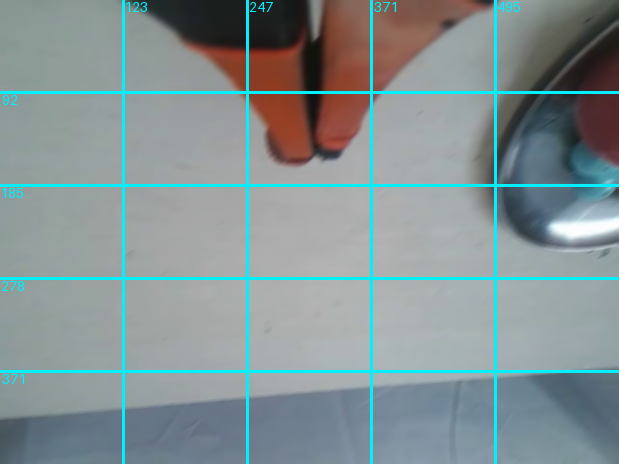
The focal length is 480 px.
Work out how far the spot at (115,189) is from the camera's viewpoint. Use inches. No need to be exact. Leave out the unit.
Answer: 13
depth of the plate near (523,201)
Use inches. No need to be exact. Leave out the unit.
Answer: 16
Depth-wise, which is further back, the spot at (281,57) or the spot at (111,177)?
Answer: spot at (111,177)
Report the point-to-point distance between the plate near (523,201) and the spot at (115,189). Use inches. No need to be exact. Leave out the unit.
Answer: 13
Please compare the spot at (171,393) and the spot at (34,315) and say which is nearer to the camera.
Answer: spot at (34,315)
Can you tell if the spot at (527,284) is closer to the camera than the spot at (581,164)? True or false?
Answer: False.
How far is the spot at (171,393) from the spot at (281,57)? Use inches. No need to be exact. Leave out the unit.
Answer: 24
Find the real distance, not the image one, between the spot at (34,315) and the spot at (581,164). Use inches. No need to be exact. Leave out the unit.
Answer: 19
